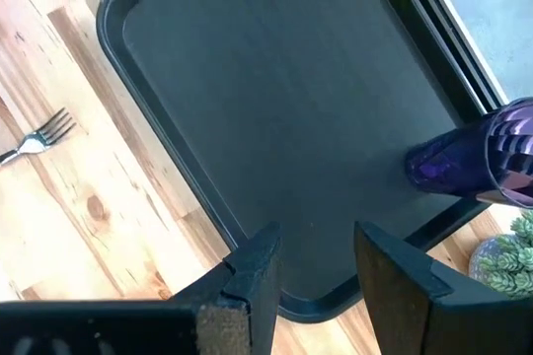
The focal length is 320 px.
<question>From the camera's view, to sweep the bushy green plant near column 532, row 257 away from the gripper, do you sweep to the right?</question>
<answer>yes</answer>
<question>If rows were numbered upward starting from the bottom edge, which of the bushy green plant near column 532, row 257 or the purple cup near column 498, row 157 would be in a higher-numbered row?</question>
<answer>the purple cup</answer>
